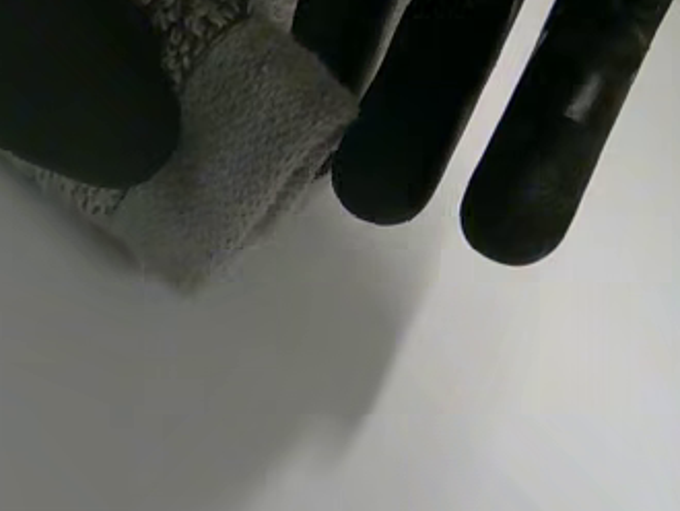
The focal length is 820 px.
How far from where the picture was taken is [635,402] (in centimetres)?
22.2

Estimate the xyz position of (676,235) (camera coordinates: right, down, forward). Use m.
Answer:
(0.125, -0.007, 0.315)

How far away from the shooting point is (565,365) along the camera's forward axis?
0.681 feet

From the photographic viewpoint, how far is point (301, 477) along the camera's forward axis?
13.8 centimetres

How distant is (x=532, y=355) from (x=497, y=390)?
2.0 cm

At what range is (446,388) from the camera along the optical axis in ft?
0.570

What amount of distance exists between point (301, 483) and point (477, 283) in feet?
0.269

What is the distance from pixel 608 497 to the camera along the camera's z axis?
0.193 metres

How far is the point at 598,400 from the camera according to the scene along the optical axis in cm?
21.0

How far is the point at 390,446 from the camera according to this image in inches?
6.11

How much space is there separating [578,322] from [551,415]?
3.8 centimetres

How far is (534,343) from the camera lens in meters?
0.204

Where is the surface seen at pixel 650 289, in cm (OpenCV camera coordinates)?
(9.9, 1.1, 26.9)

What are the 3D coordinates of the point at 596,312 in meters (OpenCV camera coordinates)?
(0.071, 0.016, 0.234)

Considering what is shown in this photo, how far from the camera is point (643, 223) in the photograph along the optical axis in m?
0.300
